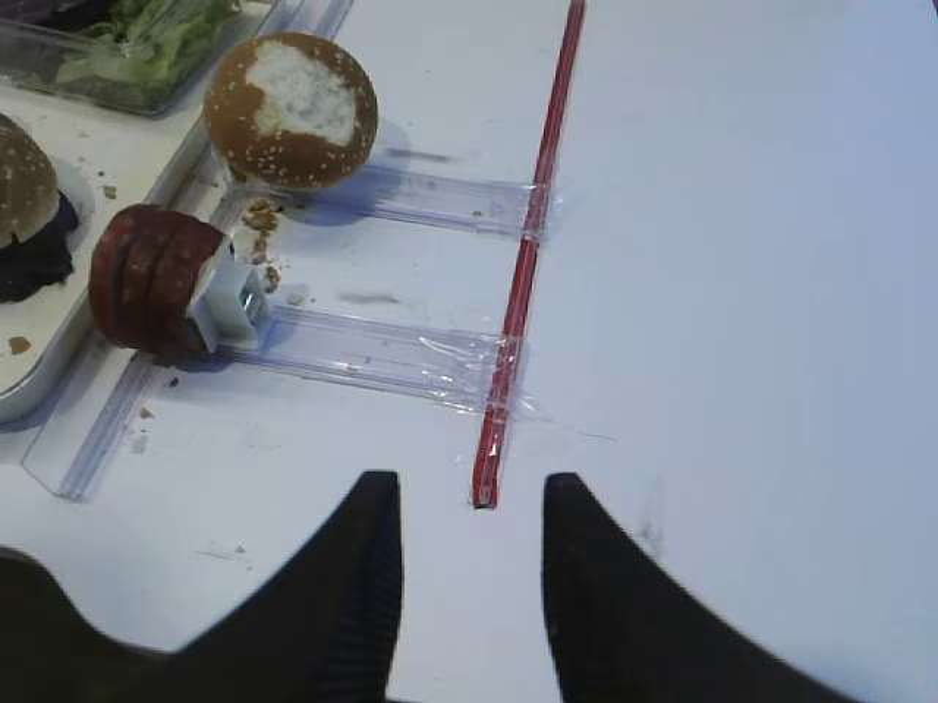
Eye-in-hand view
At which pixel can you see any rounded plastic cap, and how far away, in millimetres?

Not found.

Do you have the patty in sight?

Yes.

